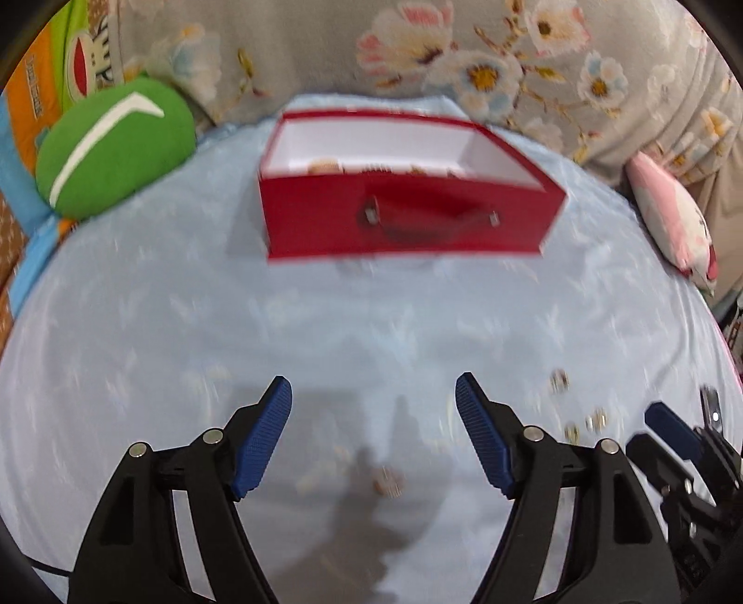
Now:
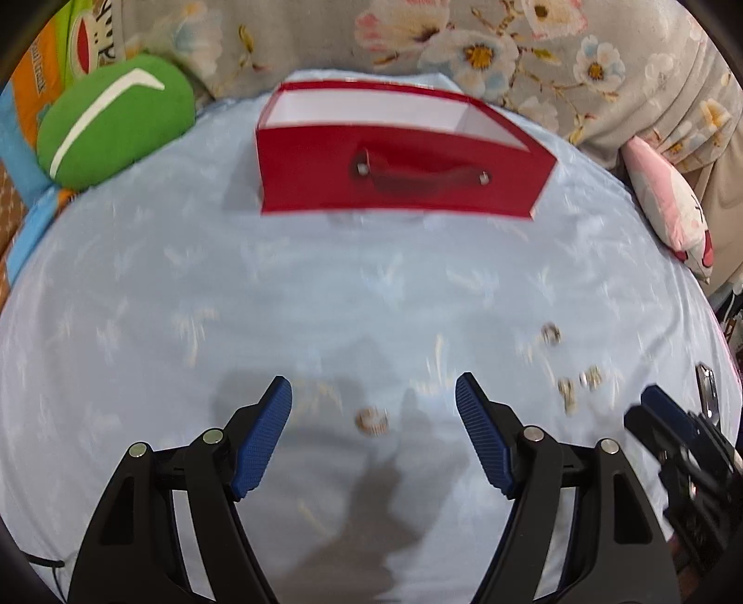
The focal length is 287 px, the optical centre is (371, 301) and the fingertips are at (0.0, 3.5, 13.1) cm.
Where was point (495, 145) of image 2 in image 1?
[508, 187]
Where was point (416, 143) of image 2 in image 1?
[425, 186]
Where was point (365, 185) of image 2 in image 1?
[374, 231]
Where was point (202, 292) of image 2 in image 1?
[211, 346]
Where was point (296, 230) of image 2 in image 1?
[304, 281]
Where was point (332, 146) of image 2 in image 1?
[339, 193]
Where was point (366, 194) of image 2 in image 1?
[375, 240]
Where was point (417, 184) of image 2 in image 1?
[427, 230]
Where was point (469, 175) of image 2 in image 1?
[480, 218]
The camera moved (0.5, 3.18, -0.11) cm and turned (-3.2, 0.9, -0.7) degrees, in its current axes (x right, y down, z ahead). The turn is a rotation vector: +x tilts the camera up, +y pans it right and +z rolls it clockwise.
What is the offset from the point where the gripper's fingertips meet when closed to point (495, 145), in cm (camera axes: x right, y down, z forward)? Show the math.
Match in image 1: (508, 187)
Lens distortion: too large to triangulate
Depth ≈ 23.5 cm
Right of the camera ≈ 12.4 cm
Down from the camera ≈ -15.5 cm
From the fingertips = (right, down, depth) - fingertips = (12.4, -15.5, 23.5) - (0.0, 3.5, 13.1) = (12.4, -19.0, 10.4) cm
Between the fingers? no
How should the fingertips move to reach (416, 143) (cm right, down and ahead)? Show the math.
Match in image 1: (425, 186)
Lens distortion: too large to triangulate
Depth ≈ 22.9 cm
Right of the camera ≈ 4.1 cm
Down from the camera ≈ -14.3 cm
From the fingertips = (right, down, depth) - fingertips = (4.1, -14.3, 22.9) - (0.0, 3.5, 13.1) = (4.1, -17.8, 9.8) cm
Between the fingers? no
